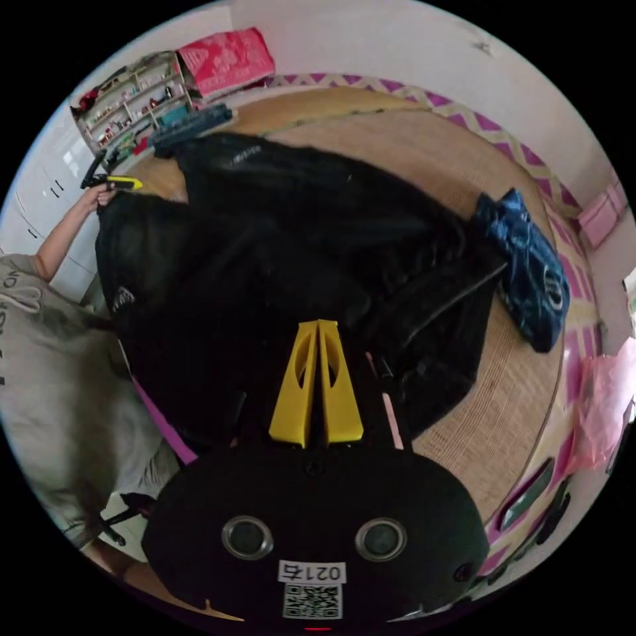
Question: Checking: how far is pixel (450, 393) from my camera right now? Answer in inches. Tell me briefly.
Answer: I'd say 8.8 inches.

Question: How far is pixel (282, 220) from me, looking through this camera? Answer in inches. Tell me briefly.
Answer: Roughly 12.8 inches from the viewpoint.

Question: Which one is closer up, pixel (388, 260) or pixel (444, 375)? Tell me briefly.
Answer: Closer: pixel (444, 375)

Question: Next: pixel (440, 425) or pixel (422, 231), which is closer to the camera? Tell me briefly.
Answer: Looks like pixel (440, 425).

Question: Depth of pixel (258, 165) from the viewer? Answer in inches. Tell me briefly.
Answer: Pixel (258, 165) sits about 15.4 inches away.

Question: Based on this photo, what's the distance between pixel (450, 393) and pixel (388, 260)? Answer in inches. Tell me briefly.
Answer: It's about 8.8 inches.

